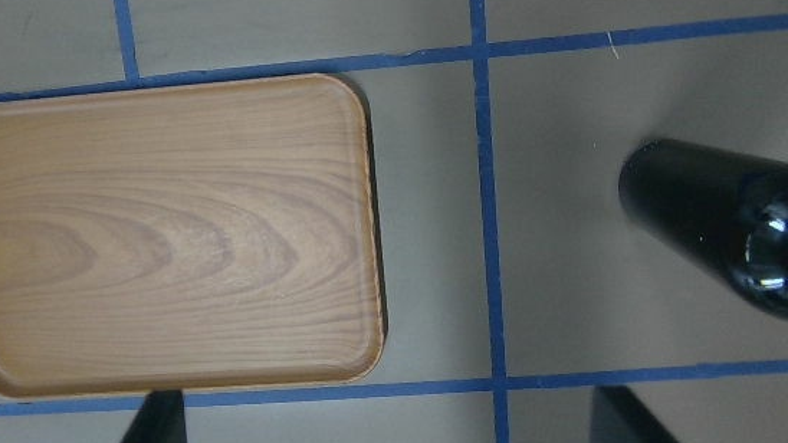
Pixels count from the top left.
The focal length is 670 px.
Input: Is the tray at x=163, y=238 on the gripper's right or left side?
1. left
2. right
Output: 1
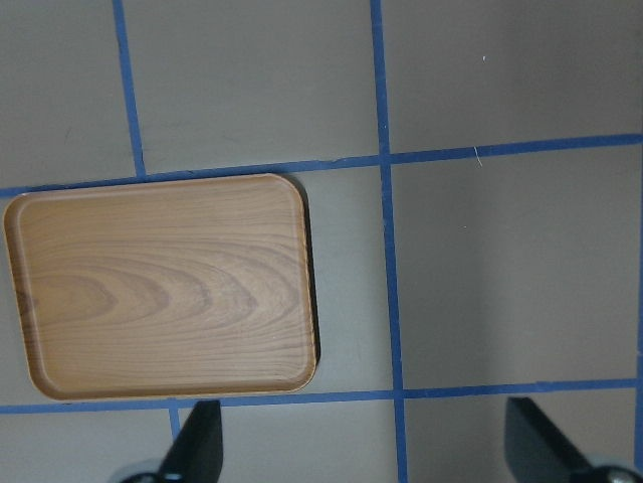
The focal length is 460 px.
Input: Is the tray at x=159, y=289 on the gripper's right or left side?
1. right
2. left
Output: 2
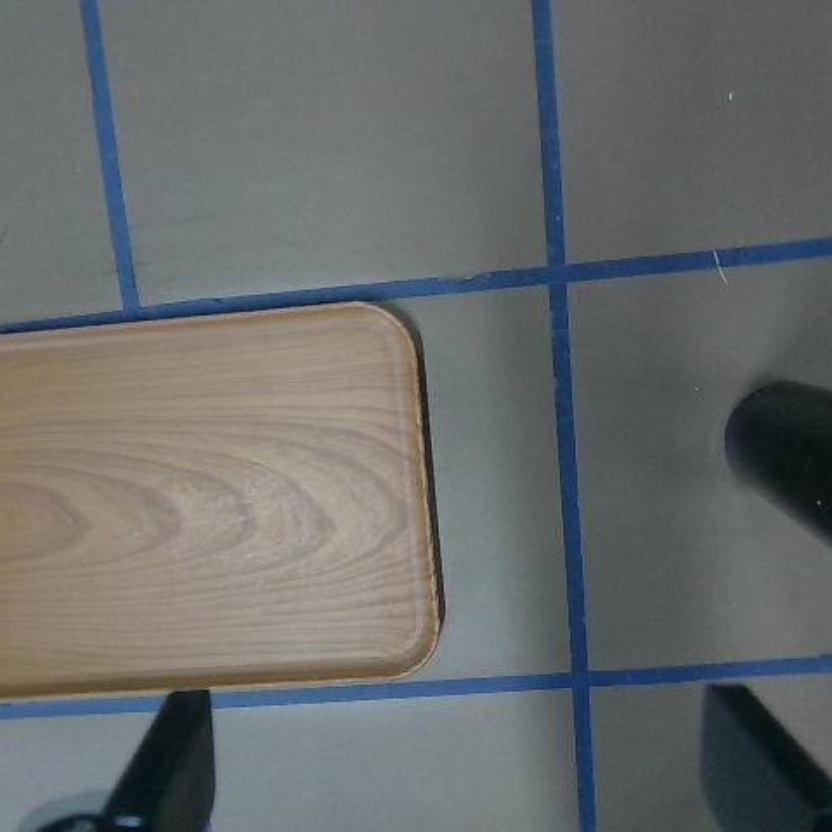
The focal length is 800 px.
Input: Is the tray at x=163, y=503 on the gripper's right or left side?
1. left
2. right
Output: 1
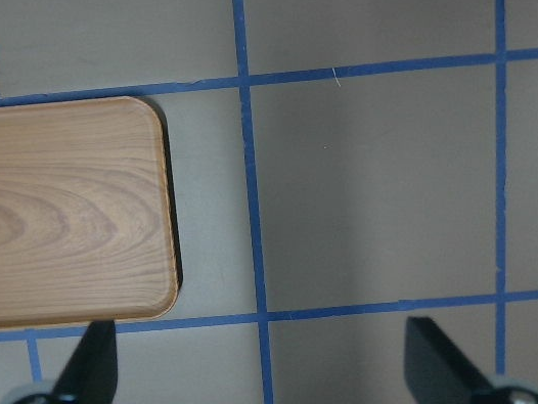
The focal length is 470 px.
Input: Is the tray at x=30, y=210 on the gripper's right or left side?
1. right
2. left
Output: 2
